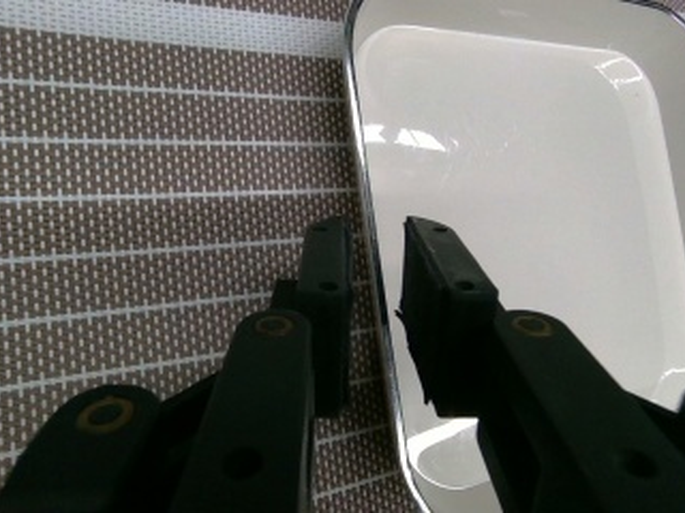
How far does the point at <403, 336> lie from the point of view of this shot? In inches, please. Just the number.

4.9

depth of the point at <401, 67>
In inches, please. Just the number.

5.3

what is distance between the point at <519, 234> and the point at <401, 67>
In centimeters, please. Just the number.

6.2

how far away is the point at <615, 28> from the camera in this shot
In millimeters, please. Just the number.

162

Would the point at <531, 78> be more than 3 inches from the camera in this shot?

Yes.

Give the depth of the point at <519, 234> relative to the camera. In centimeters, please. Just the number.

14.5

